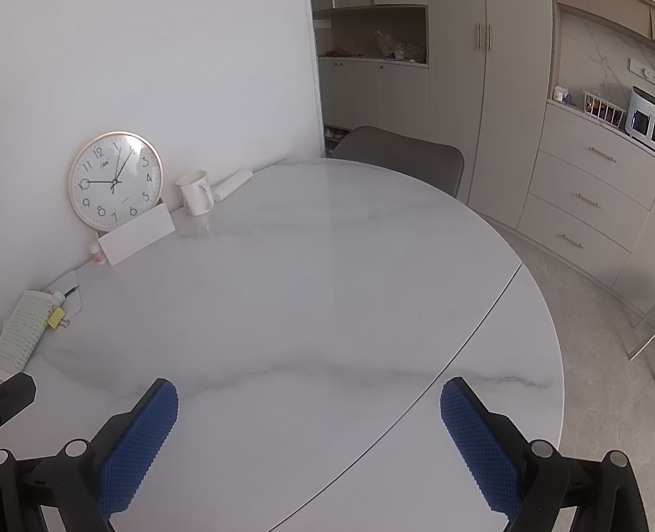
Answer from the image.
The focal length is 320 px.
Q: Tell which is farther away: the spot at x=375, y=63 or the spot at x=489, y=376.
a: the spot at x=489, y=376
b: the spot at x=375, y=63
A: b
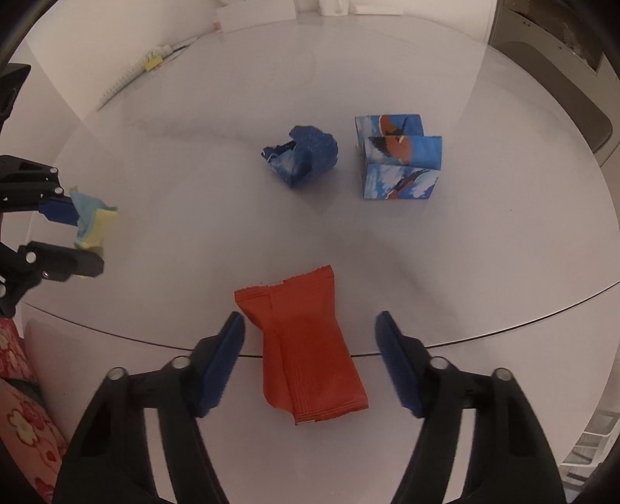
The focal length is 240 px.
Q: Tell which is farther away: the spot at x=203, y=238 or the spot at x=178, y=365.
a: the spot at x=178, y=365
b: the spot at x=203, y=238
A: b
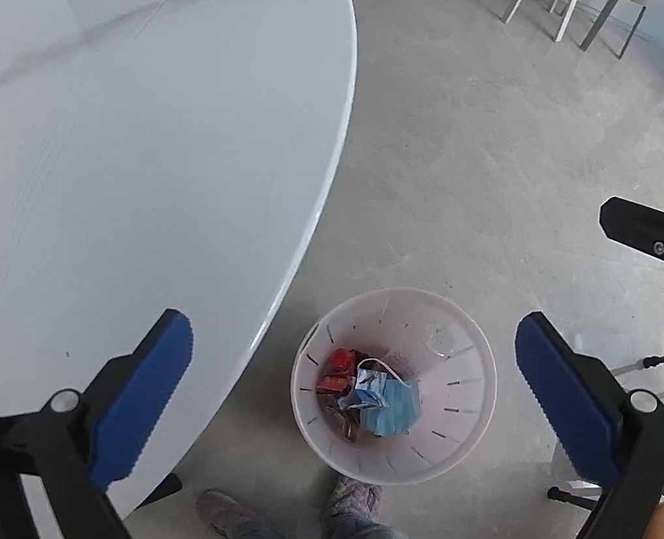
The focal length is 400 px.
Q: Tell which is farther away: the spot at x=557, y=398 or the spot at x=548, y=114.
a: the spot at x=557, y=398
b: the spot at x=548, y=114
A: b
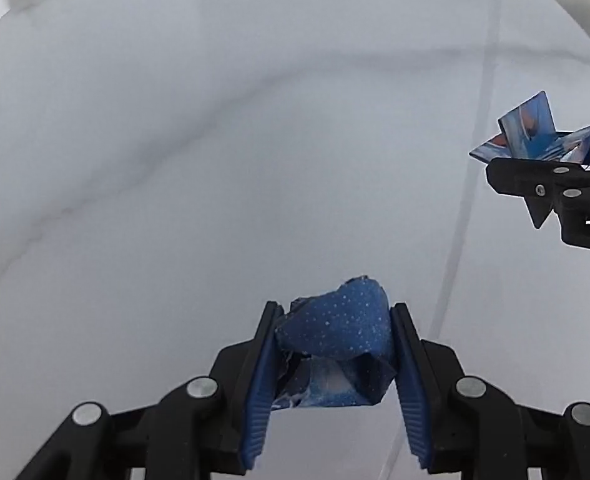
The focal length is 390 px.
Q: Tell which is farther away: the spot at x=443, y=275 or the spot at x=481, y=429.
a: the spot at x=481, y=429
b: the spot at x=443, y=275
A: b
